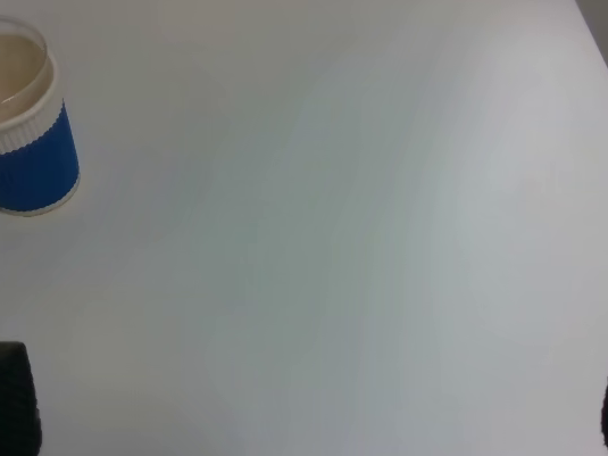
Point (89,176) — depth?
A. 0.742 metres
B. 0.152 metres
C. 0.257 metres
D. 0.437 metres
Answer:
D
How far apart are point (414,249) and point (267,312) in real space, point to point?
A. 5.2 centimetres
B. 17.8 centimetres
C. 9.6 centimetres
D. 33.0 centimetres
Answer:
C
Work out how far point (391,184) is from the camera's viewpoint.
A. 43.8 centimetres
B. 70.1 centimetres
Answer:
A
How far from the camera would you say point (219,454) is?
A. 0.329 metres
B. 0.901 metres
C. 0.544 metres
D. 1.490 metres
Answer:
A
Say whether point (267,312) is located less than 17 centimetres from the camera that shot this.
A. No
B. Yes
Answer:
A
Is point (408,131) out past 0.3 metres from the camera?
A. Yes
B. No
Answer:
A
